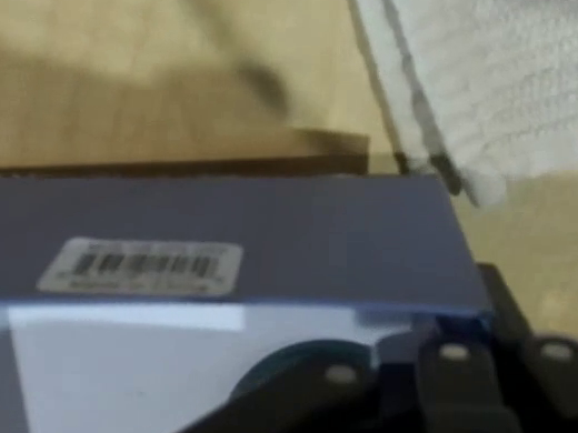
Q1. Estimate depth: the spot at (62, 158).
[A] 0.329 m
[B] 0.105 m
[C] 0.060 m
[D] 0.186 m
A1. D

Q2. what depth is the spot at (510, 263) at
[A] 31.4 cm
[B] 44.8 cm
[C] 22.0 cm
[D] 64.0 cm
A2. C

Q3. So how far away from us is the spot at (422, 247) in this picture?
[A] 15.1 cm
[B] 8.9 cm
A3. A

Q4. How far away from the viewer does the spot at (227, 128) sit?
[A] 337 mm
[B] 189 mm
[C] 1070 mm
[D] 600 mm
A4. B

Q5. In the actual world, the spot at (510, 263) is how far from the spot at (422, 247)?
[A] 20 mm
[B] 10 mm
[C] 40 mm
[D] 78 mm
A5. D

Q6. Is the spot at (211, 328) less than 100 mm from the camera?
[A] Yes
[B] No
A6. B

